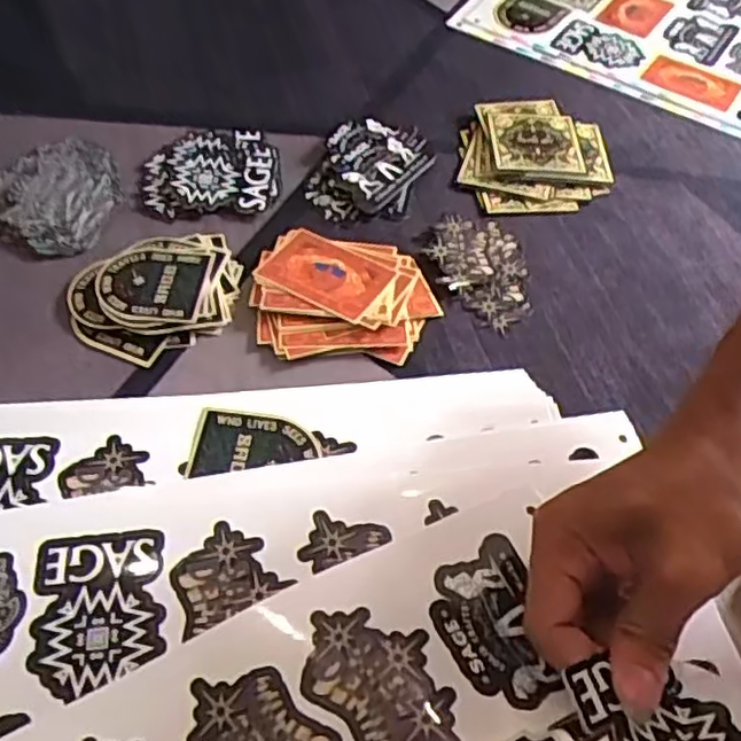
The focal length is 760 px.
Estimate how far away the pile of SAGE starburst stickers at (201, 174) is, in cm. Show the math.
Opposite edges: (137, 177), (280, 170)
True size ~ 10.3 cm
Size in pixels = sqrt((280 - 137)**2 + (177 - 170)**2) = 143 px
Distance = focal length * true size / size in pixels = 760 * 10.3 / 143 = 54.7 cm
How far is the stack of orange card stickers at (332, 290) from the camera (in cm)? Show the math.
Opposite edges: (249, 305), (440, 305)
True size ~ 12.1 cm
Size in pixels = 440 - 249 = 191 px
Distance = focal length * true size / size in pixels = 760 * 12.1 / 191 = 48.1 cm
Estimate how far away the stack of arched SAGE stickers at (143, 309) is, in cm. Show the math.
Opposite edges: (72, 333), (231, 251)
True size ~ 11.3 cm
Size in pixels = sqrt((231 - 72)**2 + (333 - 251)**2) = 179 px
Distance = focal length * true size / size in pixels = 760 * 11.3 / 179 = 48.0 cm
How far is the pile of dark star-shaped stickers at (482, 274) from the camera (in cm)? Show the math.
Opposite edges: (435, 223), (529, 311)
True size ~ 8.5 cm
Size in pixels = sqrt((529 - 435)**2 + (311 - 223)**2) = 129 px
Distance = focal length * true size / size in pixels = 760 * 8.5 / 129 = 50.1 cm
